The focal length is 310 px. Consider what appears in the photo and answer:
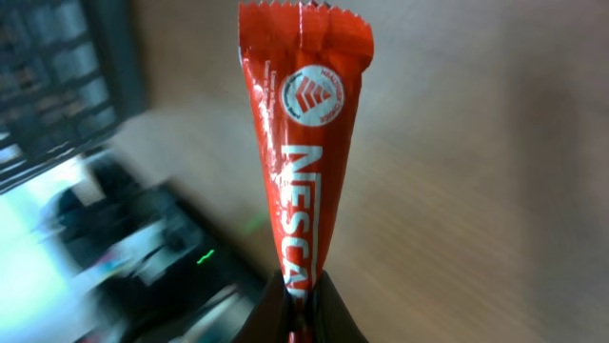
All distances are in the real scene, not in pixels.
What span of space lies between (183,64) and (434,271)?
0.858 ft

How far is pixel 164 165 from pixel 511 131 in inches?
17.28

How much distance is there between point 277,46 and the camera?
0.059 m

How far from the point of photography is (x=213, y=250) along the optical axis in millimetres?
382

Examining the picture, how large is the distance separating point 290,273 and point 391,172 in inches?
4.72

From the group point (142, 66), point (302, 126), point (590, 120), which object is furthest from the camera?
point (142, 66)

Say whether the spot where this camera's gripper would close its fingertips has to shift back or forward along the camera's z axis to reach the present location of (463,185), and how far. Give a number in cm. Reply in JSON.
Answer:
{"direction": "forward", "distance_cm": 5.7}

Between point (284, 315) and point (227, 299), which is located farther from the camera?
point (227, 299)

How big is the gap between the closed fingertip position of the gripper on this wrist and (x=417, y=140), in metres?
0.099

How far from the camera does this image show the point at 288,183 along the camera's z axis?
0.066m

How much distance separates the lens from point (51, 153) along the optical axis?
0.305 m

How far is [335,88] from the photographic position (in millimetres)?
60

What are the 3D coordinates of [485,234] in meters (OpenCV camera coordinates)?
(0.094, 0.033, 0.156)

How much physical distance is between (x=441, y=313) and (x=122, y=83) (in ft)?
1.189

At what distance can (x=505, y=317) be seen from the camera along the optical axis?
6.75 inches

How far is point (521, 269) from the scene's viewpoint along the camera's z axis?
151 mm

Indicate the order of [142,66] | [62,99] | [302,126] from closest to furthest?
[302,126]
[62,99]
[142,66]

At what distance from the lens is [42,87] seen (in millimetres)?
266

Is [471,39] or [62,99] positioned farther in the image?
[62,99]

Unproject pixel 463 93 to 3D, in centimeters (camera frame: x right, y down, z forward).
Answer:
(7.0, -3.3, 13.2)

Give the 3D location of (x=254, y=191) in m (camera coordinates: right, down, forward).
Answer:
(-0.046, 0.021, 0.300)

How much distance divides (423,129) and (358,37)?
10.3 cm

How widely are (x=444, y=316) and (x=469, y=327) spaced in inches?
0.60

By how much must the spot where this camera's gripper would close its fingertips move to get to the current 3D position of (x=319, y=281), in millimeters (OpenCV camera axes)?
(5, -7, -16)

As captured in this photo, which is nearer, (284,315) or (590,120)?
(284,315)

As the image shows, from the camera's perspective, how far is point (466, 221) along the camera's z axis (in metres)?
0.159

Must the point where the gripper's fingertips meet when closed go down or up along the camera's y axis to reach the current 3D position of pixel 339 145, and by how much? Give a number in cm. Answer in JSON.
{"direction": "up", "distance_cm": 4.0}
